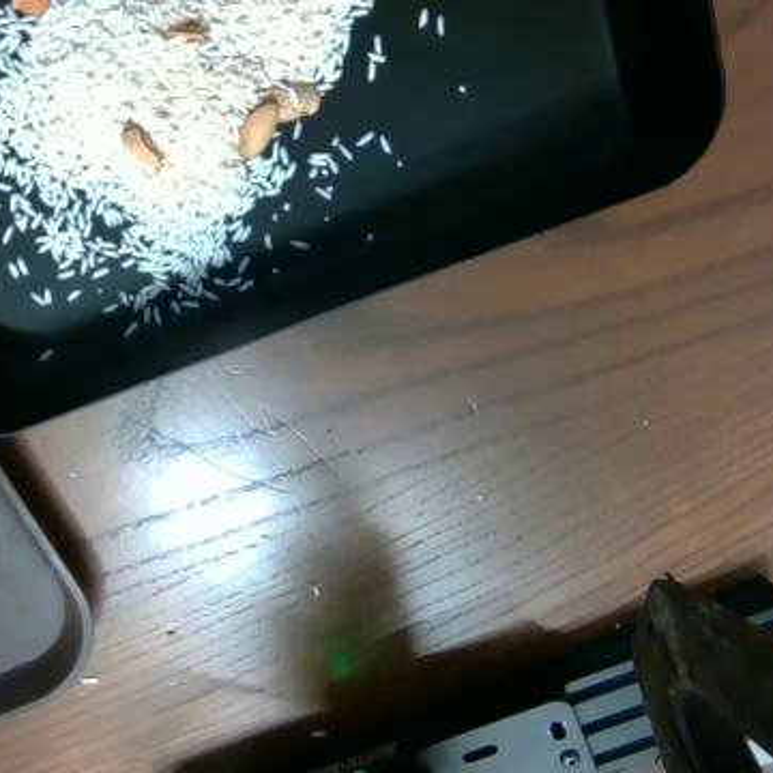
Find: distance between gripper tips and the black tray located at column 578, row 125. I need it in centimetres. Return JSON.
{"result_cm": 22}
